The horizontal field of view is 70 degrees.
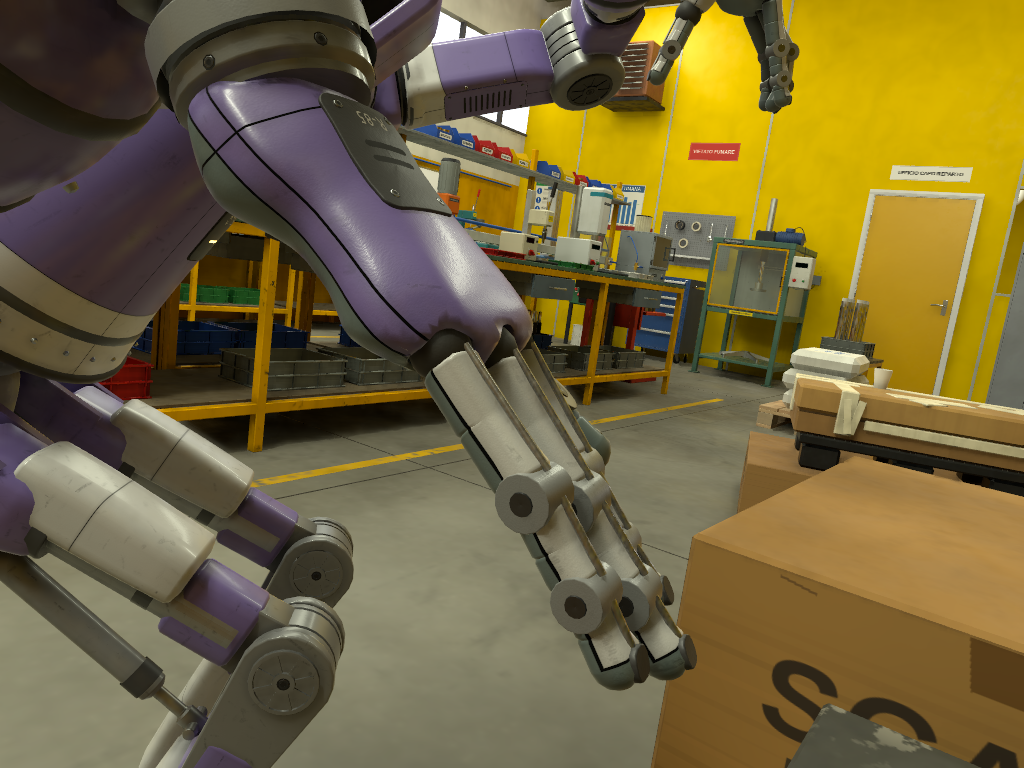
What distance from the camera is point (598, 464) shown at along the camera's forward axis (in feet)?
0.734

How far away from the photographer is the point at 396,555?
6.511ft

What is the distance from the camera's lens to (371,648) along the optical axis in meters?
1.503

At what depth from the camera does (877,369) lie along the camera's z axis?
2.840 metres

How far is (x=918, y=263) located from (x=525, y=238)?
5068 millimetres

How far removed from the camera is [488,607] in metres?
1.755

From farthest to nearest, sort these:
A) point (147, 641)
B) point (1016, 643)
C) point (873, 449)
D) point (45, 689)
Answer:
point (873, 449) → point (147, 641) → point (45, 689) → point (1016, 643)

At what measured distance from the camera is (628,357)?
5.413m

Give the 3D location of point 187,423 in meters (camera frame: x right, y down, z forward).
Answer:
(-1.342, 0.163, 3.024)

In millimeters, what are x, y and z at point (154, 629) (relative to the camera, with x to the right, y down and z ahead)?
(-716, 491, 1464)

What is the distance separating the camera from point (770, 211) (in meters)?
7.574

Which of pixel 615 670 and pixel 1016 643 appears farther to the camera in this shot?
pixel 1016 643

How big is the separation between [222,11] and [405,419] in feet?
11.481

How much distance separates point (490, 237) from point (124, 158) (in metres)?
4.176

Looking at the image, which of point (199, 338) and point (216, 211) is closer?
point (216, 211)

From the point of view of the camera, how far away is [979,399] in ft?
23.080

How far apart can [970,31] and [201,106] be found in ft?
28.571

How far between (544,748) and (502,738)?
2.93 inches

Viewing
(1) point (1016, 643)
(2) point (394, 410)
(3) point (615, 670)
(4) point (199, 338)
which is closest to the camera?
(3) point (615, 670)

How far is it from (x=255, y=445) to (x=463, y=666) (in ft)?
5.131

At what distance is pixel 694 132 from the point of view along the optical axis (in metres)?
8.553

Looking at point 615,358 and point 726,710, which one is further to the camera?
point 615,358

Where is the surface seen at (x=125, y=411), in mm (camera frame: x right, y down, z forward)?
(-404, 29, 764)
